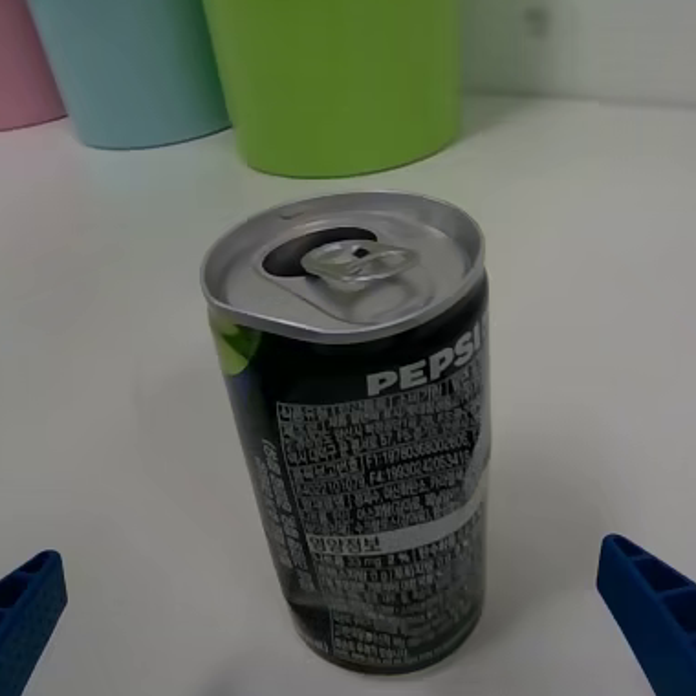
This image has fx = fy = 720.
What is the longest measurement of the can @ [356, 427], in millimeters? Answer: 110 millimeters
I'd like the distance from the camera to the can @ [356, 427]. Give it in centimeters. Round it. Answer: 13 centimeters
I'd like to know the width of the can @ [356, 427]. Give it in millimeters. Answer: 48 millimeters
